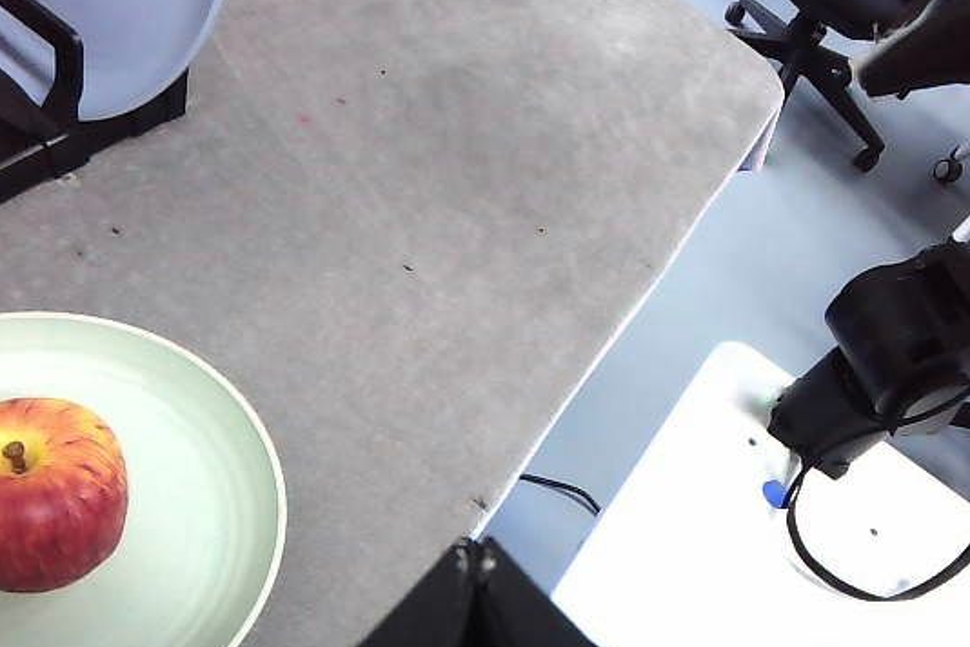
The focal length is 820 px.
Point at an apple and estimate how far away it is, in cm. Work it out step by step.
Position in the image: (22, 478)
Opposite edges: (23, 398), (23, 591)
Apparent size = 591 - 398 = 193 px
Real size ~ 7.2 cm
Distance = focal length * real size / apparent size = 820 * 7.2 / 193 = 30.6 cm
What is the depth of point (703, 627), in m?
0.436
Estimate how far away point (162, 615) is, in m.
0.348
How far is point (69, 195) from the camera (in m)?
0.451
